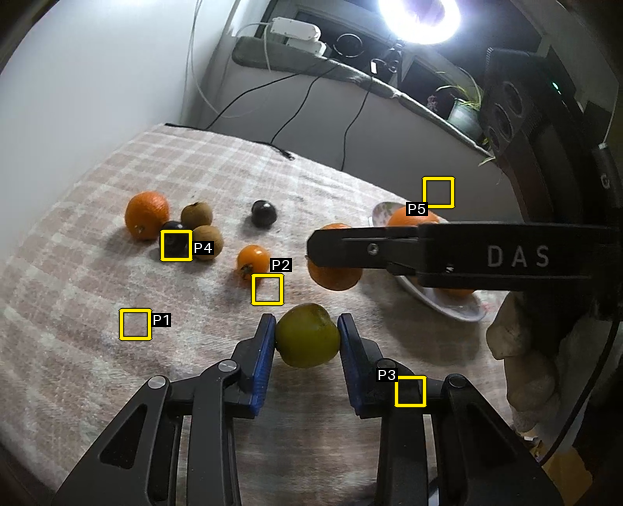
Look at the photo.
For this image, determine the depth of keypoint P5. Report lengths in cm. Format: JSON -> {"estimate_cm": 68.1}
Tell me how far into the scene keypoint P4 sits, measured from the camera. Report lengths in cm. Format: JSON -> {"estimate_cm": 15.2}
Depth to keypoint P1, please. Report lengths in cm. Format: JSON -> {"estimate_cm": 11.1}
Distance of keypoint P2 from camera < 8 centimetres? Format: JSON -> {"estimate": false}
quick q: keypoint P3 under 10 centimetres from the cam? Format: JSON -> {"estimate": true}
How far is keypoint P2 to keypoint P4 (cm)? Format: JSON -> {"estimate_cm": 7.3}
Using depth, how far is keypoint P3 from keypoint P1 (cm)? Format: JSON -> {"estimate_cm": 14.2}
